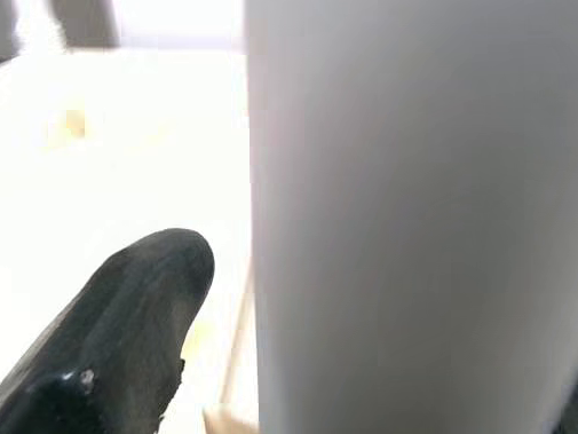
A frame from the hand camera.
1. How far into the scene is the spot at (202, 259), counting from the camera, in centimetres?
I'd say 8.8 centimetres.
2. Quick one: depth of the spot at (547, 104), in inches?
The camera is 1.5 inches from the spot at (547, 104).
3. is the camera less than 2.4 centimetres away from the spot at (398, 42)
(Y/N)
N
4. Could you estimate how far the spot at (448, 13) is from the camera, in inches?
It's roughly 1.4 inches from the lens.
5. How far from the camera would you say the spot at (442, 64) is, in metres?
0.038 metres.
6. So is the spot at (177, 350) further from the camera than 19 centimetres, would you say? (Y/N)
N
